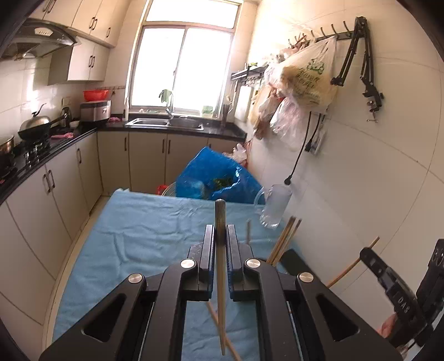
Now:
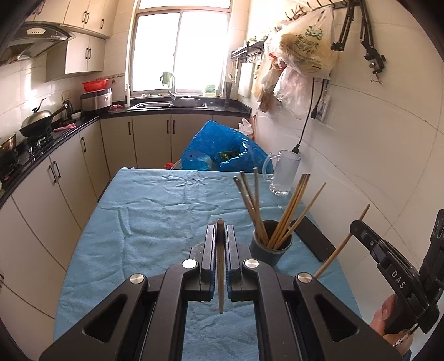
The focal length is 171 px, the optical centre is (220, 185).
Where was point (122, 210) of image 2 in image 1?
[117, 235]
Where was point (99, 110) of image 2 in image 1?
[97, 122]
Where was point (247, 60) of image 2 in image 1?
[246, 84]
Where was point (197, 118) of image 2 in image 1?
[193, 140]
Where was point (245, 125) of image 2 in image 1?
[239, 150]
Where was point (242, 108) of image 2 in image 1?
[238, 132]
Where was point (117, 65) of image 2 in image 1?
[119, 77]
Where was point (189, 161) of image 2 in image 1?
[183, 187]
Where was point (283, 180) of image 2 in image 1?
[273, 212]
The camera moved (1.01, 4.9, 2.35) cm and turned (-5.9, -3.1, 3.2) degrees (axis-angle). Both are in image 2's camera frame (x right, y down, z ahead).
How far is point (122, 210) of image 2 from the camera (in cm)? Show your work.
In image 1: (117, 235)
Lens distortion: too large to triangulate
Depth: about 44.4 cm
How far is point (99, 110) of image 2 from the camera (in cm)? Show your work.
In image 1: (97, 122)
Lens distortion: too large to triangulate
Depth: about 118.9 cm
